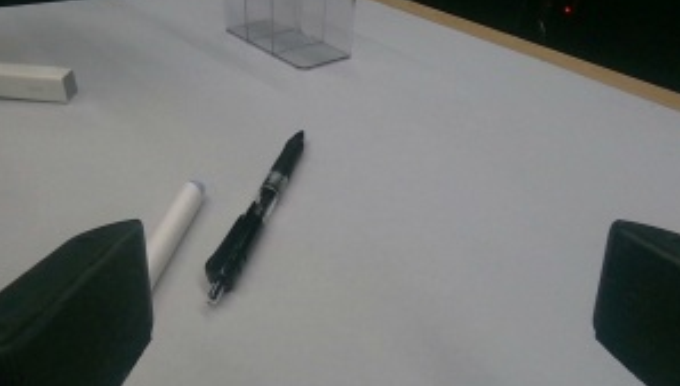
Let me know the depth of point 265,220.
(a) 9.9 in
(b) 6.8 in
a
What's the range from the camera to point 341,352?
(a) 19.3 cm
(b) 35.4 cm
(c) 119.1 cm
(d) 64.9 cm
a
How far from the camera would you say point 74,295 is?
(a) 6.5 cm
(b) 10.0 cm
a
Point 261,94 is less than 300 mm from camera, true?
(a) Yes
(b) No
b
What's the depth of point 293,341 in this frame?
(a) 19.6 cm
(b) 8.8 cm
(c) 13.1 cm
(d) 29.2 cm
a
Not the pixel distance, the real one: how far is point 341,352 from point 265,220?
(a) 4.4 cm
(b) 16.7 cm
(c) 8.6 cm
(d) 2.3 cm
c
